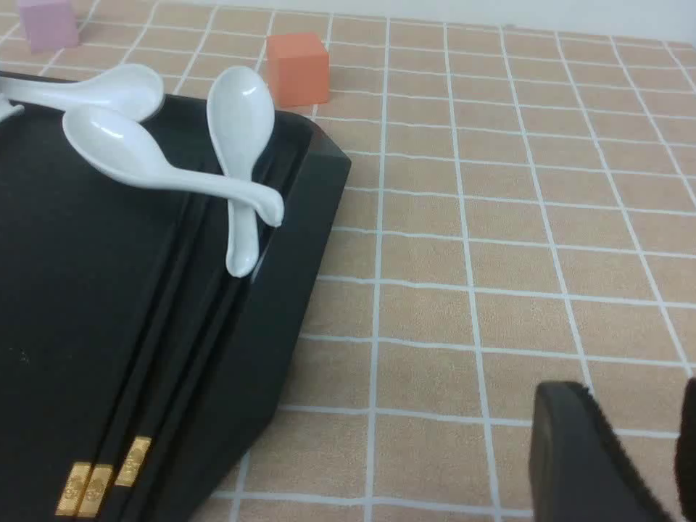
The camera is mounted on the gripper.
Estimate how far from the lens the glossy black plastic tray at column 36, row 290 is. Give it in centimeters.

30.6

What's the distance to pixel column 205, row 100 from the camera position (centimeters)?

41.4

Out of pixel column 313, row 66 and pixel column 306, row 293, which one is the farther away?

pixel column 313, row 66

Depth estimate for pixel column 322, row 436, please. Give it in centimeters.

26.8

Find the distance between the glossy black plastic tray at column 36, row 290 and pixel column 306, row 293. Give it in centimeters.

12.5

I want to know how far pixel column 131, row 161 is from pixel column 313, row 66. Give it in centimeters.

15.0

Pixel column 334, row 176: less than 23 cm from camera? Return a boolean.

False

